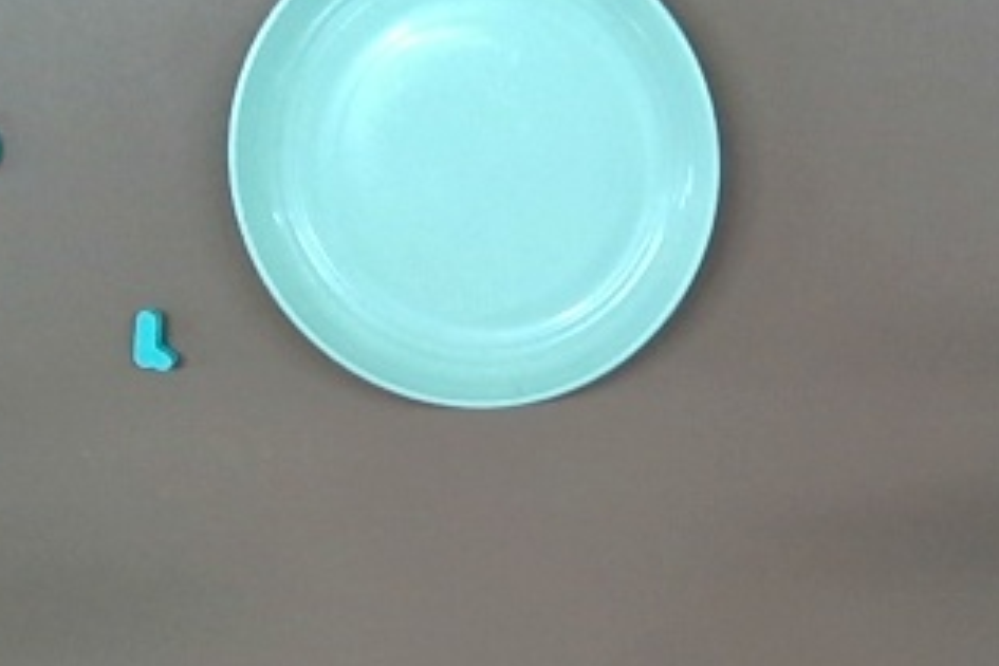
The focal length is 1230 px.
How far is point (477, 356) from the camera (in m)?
0.54
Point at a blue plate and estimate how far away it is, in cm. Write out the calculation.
Location: (474, 125)
Opposite edges: (229, 158), (718, 158)
Span in the image = 718 - 229 = 489 px
True span ≈ 19.8 cm
Distance from the camera = focal length · true span / span in the image = 1230 · 19.8 / 489 = 49.8 cm
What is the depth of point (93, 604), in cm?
57.7
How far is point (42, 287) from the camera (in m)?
0.53
